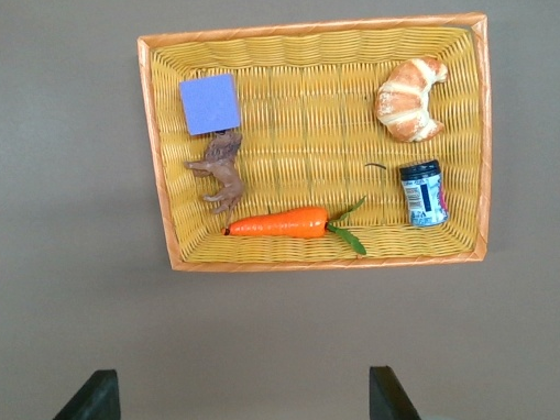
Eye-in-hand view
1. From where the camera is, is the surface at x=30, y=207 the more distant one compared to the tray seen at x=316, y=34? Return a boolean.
true
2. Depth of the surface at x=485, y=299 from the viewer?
Roughly 59.3 centimetres.
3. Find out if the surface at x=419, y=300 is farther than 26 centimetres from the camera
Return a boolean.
true
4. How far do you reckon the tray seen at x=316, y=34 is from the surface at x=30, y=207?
Roughly 45.2 centimetres.
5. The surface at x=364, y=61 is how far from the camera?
I'd estimate 53.4 centimetres.
